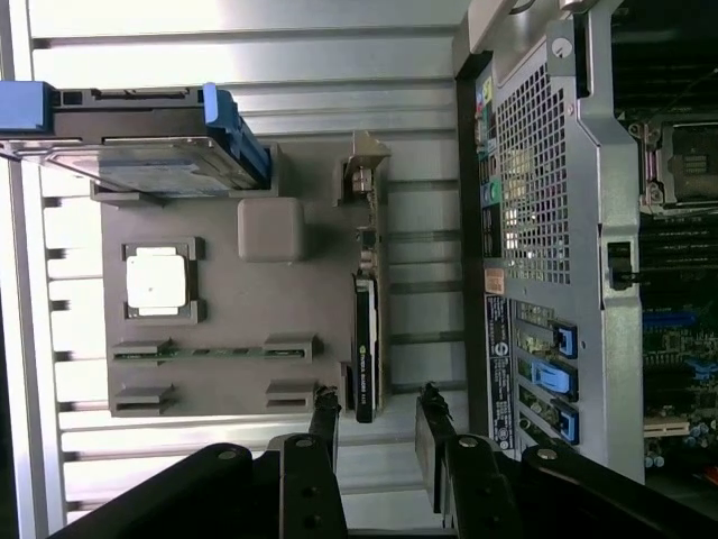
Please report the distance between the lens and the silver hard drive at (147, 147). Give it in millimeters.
approx. 195 mm
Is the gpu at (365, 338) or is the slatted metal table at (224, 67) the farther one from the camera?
the slatted metal table
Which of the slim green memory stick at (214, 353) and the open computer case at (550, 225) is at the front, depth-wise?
the open computer case
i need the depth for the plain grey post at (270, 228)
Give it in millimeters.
approx. 198 mm
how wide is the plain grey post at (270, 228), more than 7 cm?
nope
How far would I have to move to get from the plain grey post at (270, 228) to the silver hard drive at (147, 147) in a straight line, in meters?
approx. 0.065 m
